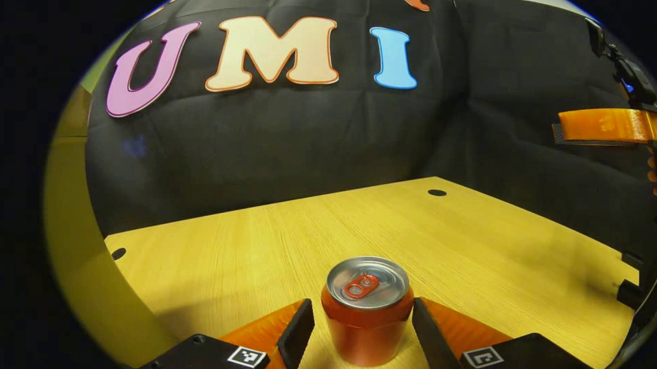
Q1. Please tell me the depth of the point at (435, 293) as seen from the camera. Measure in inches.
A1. 8.2 inches from the camera.

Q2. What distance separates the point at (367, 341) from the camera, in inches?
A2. Close to 3.9 inches.

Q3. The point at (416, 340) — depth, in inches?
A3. 5.5 inches or so.

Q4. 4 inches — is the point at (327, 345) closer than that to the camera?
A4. no

